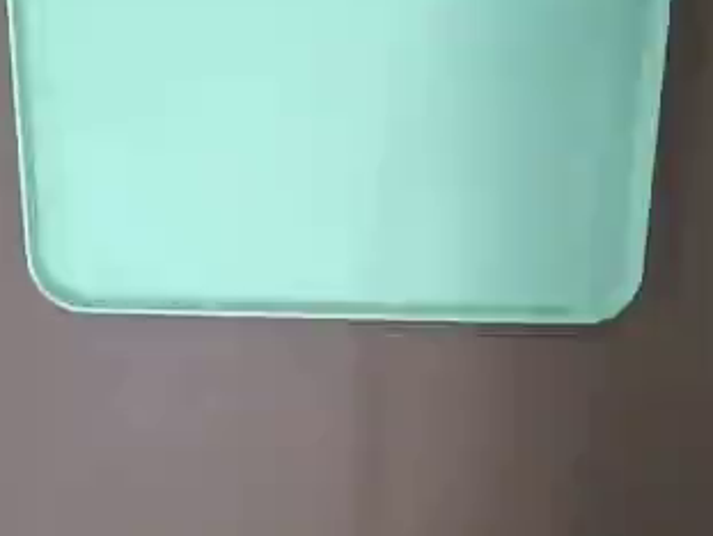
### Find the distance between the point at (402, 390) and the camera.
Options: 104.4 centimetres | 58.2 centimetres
58.2 centimetres

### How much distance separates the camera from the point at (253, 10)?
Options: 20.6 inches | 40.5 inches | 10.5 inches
20.6 inches

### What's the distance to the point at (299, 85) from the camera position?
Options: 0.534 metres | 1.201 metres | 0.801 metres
0.534 metres

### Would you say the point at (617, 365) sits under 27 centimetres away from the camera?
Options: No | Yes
No

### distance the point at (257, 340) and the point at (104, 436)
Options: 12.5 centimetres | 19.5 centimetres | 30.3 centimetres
12.5 centimetres

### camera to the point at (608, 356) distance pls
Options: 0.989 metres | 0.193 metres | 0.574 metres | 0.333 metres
0.574 metres

